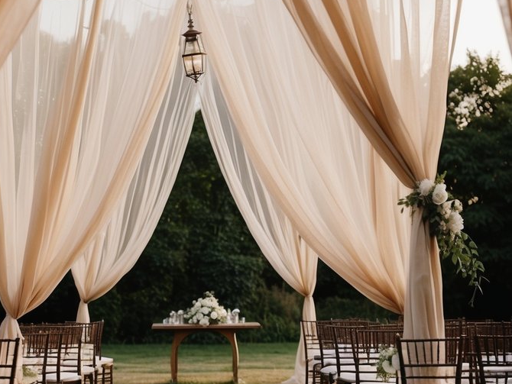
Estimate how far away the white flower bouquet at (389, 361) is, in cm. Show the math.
Endpoints: (388, 346), (388, 381)
True span ≈ 24.8 cm
Span in pixels = 381 − 346 = 35 px
Focal length ≈ 760 px
Depth = focal length × true span / span in pixels = 760 × 24.8 / 35 = 538.5 cm
